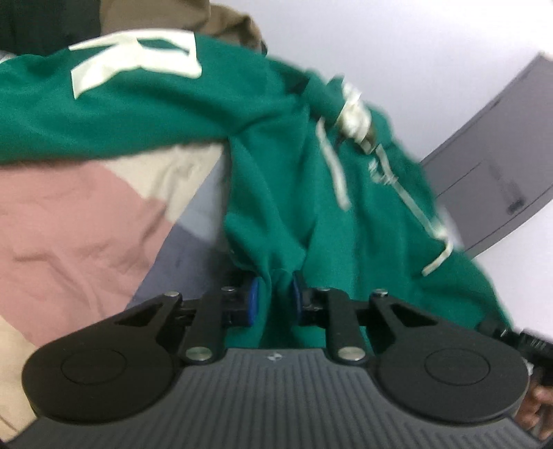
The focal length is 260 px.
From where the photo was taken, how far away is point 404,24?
42.14 inches

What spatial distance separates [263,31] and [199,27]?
122.1 cm

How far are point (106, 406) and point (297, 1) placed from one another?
1.70 meters

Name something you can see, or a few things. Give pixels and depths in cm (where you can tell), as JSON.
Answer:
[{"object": "grey door", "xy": [490, 179], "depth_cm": 121.3}, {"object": "green zip hoodie", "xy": [283, 179]}, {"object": "brown garment", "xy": [225, 20], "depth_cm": 40.4}, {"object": "patchwork bed cover", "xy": [69, 221]}]

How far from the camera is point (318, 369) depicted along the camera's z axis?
0.06 metres

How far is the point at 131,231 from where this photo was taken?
19.9 cm

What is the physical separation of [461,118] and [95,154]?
83.12 inches

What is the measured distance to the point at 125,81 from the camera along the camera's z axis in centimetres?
21.4

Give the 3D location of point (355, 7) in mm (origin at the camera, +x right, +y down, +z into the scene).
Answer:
(451, -1261, 1060)

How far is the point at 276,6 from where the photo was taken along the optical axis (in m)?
1.12

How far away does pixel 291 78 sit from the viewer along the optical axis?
448 mm

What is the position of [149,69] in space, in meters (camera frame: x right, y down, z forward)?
(-0.148, -0.176, 0.231)

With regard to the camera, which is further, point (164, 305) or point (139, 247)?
point (139, 247)

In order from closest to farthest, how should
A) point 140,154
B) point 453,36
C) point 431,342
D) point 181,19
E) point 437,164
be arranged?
1. point 431,342
2. point 140,154
3. point 181,19
4. point 453,36
5. point 437,164

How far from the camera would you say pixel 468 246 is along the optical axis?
121.3 cm

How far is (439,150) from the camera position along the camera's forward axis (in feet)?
5.53

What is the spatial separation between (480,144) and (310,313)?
1990mm

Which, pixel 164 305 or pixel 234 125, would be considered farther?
pixel 234 125
